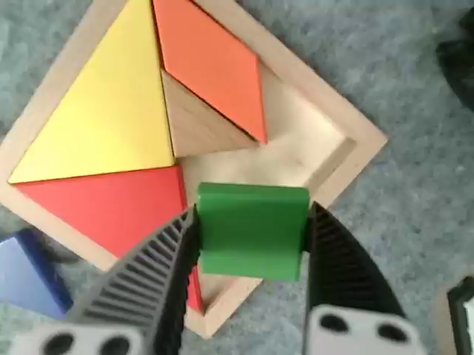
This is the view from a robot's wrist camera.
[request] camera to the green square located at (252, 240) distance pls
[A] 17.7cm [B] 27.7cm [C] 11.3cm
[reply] [C] 11.3cm
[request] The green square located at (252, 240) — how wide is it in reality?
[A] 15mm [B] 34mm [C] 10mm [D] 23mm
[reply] [B] 34mm
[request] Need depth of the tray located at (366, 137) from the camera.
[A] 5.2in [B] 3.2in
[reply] [A] 5.2in
